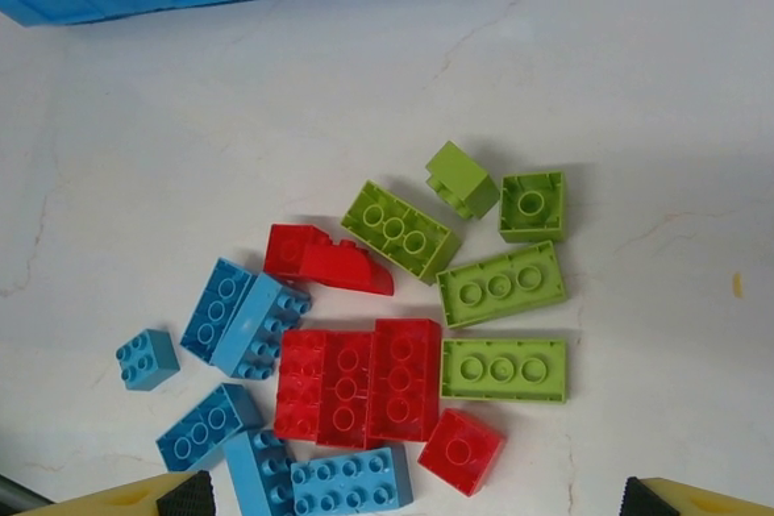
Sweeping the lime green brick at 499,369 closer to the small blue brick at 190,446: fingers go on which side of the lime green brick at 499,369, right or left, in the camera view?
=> right
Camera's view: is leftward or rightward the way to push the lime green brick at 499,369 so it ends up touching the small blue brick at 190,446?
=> leftward
